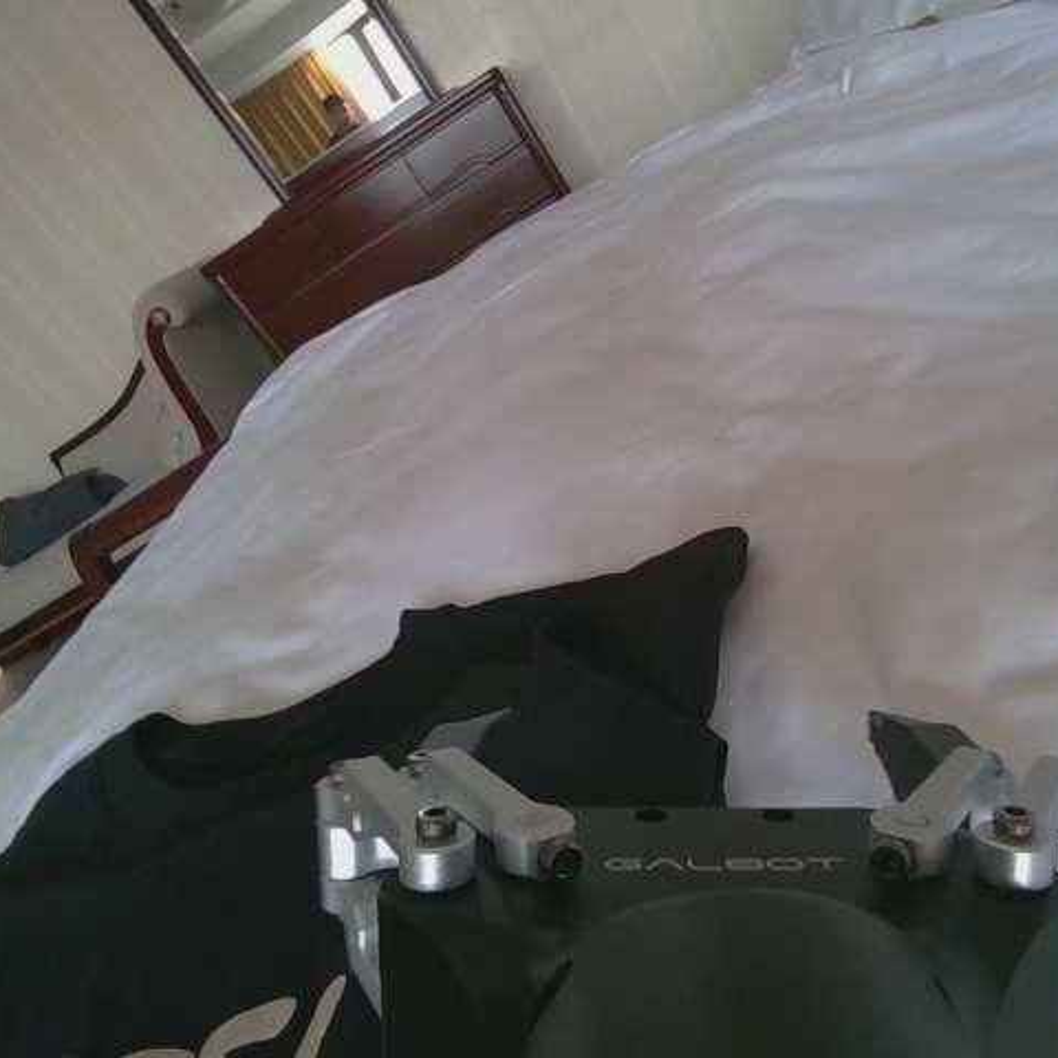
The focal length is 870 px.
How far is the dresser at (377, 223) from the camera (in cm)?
275.9
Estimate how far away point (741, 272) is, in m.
0.584
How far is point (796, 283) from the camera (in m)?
0.521
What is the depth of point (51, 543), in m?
3.078
